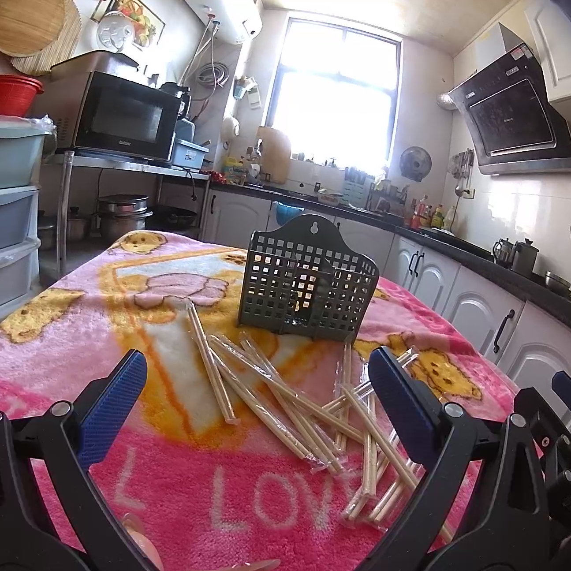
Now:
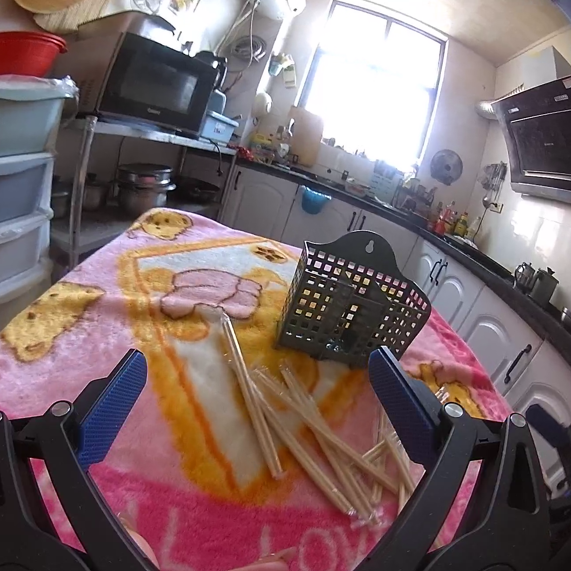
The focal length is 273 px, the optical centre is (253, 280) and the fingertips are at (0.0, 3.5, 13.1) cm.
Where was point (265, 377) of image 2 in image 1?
[225, 346]
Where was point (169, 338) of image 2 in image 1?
[141, 322]
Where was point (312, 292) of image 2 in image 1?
[260, 269]
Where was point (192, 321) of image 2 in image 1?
[161, 309]
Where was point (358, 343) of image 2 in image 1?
[314, 315]
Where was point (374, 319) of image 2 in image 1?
[323, 288]
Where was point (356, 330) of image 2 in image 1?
[313, 305]
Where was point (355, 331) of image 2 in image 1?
[311, 307]
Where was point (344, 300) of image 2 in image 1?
[291, 273]
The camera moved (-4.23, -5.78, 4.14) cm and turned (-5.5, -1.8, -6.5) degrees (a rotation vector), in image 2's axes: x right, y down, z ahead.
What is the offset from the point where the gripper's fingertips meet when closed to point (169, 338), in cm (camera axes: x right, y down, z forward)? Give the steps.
Match in image 1: (141, 322)
Lens distortion: small
Without the rotation = (141, 322) rotated by (5.5, 1.8, 6.5) degrees = (149, 283)
Disparity in y = 283 - 338 = -55 px
Pixels from centre = 283 - 280 = 3 px
Depth = (focal length * move down - pixels from centre * move ahead) / disparity = (273 * (-5.78) - 3 * 4.14) / (-55) = (-1577.94 - 12.42) / (-55) = -1590.36 / (-55) = 28.9 cm
Right of the camera ≈ -9.3 cm
Down from the camera ≈ 6.5 cm
Offset = (right, down, depth) - fingertips = (-9.3, 6.5, 28.9) - (0.0, 3.5, 13.1) = (-9.3, 3.0, 15.8) cm
Between the fingers? no
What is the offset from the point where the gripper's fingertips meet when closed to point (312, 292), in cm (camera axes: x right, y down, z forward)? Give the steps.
Match in image 1: (260, 269)
Lens distortion: small
Without the rotation = (260, 269) rotated by (5.5, 1.8, 6.5) degrees = (271, 244)
Disparity in y = 244 - 292 = -48 px
Pixels from centre = 244 - 280 = -36 px
Depth = (focal length * move down - pixels from centre * move ahead) / disparity = (273 * (-5.78) - (-36) * 4.14) / (-48) = (-1577.94 - (-149.04)) / (-48) = -1428.9 / (-48) = 29.8 cm
Right of the camera ≈ 6.6 cm
Down from the camera ≈ 1.3 cm
Offset = (right, down, depth) - fingertips = (6.6, 1.3, 29.8) - (0.0, 3.5, 13.1) = (6.6, -2.2, 16.7) cm
Between the fingers? no
